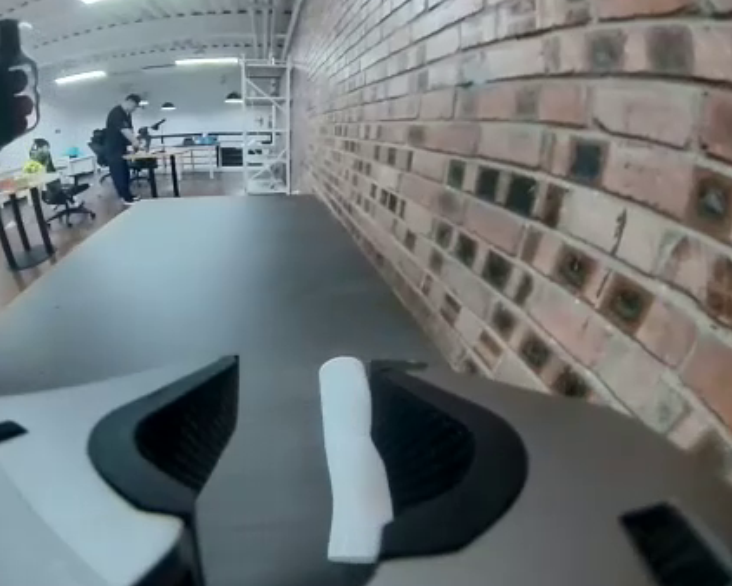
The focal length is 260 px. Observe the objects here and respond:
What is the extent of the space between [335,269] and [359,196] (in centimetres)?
42.8

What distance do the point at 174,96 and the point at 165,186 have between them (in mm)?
1972

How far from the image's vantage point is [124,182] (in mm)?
2497

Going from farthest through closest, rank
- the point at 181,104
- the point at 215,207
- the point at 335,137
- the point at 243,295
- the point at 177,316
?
the point at 181,104 → the point at 335,137 → the point at 215,207 → the point at 243,295 → the point at 177,316

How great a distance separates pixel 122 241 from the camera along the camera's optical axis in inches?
20.41

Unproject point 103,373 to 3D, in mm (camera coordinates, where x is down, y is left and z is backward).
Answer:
(136, 338, -245)

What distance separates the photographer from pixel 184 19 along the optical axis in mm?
1954

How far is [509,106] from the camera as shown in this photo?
0.300 metres

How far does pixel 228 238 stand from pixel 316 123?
1.229 m

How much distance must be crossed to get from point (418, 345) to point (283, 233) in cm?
51.1

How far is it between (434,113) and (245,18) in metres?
4.784

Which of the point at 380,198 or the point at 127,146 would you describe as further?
the point at 127,146

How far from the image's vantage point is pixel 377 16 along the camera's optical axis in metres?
0.512

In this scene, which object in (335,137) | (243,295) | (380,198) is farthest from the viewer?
(335,137)

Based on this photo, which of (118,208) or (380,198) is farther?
(118,208)

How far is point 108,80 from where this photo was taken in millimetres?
2313

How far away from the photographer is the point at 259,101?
2.581 metres

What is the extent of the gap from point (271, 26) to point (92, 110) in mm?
4244

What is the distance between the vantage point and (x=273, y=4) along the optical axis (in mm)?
1680

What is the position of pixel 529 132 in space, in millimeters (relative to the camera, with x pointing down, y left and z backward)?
(-192, -229, -288)

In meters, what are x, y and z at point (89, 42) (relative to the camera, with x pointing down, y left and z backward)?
(-3.946, 4.408, -1.360)

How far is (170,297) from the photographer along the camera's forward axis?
0.402 metres

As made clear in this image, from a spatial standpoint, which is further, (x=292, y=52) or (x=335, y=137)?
(x=292, y=52)
